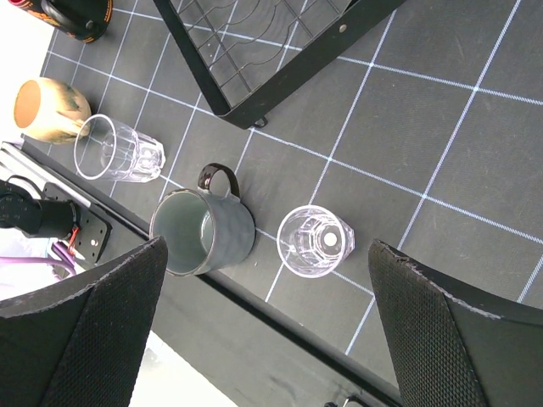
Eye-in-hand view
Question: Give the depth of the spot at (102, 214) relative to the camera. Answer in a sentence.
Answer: The spot at (102, 214) sits about 531 mm away.

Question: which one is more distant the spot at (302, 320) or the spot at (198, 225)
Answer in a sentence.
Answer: It's the spot at (198, 225).

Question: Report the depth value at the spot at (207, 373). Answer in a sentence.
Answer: I'd say 413 mm.

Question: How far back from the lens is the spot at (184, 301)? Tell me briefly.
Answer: Estimated at 441 mm.

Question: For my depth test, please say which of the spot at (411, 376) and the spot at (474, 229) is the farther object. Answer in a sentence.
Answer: The spot at (474, 229) is further away.

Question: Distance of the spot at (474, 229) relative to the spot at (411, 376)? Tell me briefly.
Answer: Around 238 mm, point to point.

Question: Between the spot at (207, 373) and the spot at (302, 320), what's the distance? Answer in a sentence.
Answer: They're about 150 mm apart.

